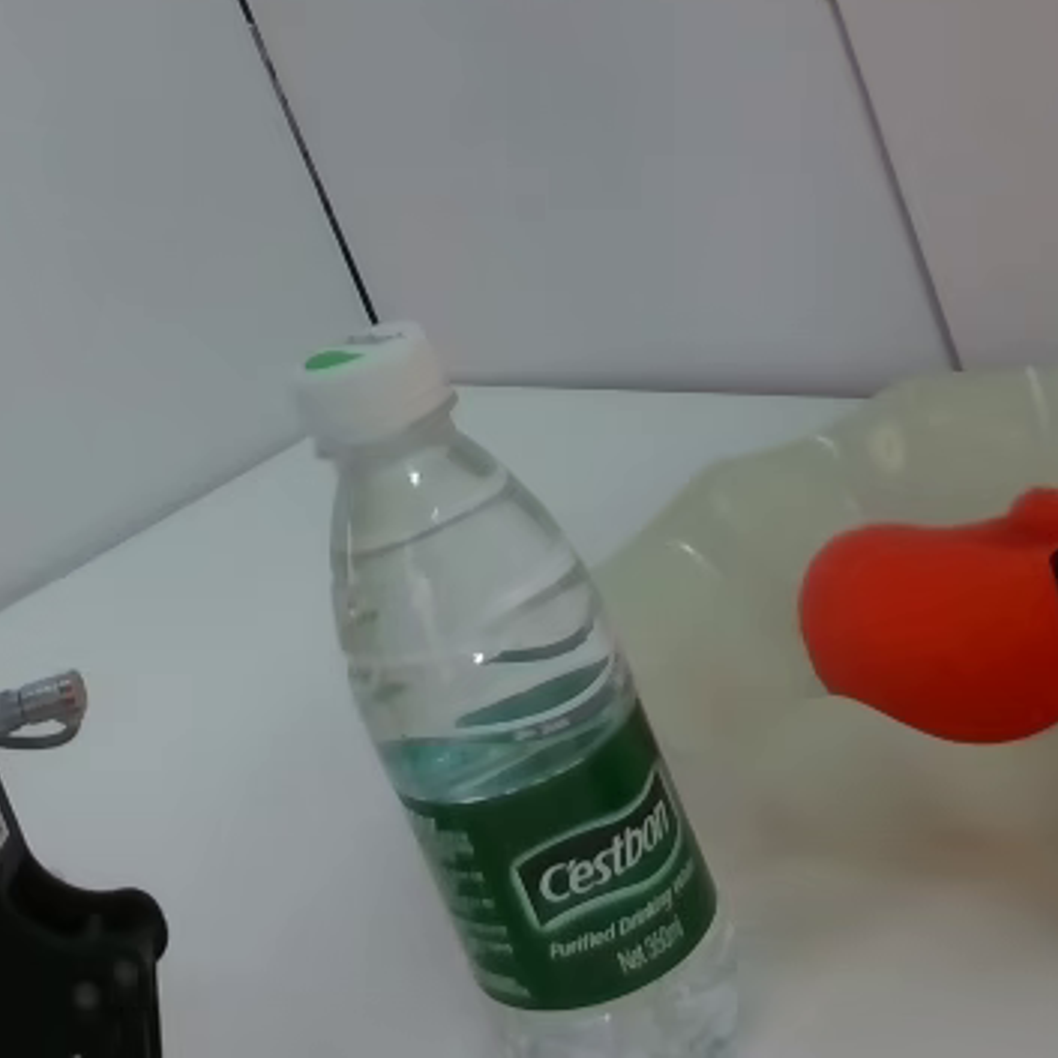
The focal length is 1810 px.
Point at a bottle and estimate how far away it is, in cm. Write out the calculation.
Position in the image: (514, 792)
Opposite edges: (381, 760), (624, 659)
Apparent span = √((624 − 381)² + (760 − 659)²) = 263 px
Physical span ≈ 5.8 cm
Distance = focal length × physical span / apparent span = 1810 × 5.8 / 263 = 39.9 cm
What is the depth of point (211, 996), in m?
0.52
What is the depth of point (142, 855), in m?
0.62
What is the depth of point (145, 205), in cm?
100.2
